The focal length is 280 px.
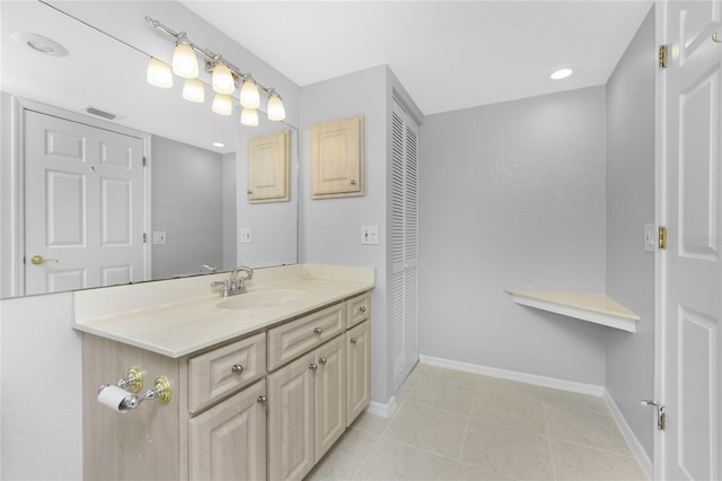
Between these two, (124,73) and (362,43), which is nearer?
(124,73)

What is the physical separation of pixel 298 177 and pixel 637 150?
207 cm

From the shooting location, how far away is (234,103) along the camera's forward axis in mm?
1636

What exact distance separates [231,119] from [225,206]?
51 cm

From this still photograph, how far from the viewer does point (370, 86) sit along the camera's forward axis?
1.87 metres

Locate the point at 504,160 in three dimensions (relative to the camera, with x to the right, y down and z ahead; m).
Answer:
(1.21, -0.67, 2.34)

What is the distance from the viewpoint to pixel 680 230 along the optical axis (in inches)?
43.8

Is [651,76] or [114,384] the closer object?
[114,384]

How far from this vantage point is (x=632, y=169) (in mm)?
1594

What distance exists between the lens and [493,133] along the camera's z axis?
7.79 feet

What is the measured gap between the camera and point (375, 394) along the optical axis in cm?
188

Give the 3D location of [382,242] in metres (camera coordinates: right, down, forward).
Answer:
(0.15, 0.01, 1.83)

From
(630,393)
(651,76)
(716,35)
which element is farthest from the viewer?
(630,393)

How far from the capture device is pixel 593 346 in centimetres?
210

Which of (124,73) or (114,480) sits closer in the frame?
(114,480)

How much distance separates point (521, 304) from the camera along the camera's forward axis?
2.24 metres

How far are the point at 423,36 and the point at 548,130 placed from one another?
1.31 meters

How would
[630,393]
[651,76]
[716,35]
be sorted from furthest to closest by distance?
[630,393] > [651,76] > [716,35]

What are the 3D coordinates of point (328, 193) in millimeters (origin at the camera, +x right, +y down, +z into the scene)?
(-229, -333, 1970)

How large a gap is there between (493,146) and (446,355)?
75.1 inches

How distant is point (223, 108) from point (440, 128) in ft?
6.04

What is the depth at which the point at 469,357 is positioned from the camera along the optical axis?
248 centimetres

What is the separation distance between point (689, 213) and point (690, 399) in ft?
2.32
